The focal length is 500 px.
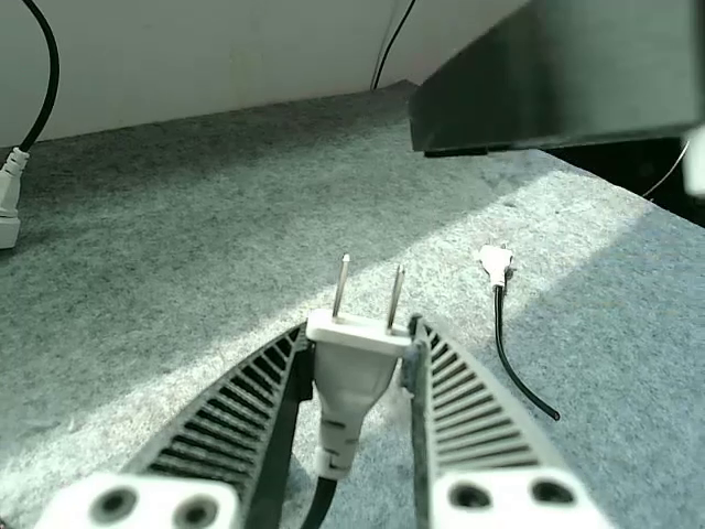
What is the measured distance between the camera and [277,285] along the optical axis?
1.054ft

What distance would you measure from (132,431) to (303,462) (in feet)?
0.256

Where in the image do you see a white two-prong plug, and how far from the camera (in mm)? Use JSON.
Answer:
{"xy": [355, 357], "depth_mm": 122}

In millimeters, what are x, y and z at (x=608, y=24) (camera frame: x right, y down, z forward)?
(33, -31, 65)

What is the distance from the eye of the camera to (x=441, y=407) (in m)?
0.099

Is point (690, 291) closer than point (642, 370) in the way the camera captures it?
No

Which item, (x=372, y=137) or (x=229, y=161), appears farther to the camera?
(x=372, y=137)

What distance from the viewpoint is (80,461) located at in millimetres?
210

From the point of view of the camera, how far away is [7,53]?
1.172ft

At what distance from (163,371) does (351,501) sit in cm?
11.3

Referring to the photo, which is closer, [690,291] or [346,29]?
[690,291]

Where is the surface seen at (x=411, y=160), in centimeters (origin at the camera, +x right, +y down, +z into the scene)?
(6.0, -10.7, 51.0)

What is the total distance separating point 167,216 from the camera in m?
0.359

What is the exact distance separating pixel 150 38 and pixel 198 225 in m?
0.189

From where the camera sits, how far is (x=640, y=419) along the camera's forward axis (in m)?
0.288

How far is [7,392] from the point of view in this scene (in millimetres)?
228

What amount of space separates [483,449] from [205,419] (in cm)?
5.1

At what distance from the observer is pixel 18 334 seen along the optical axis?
256 mm
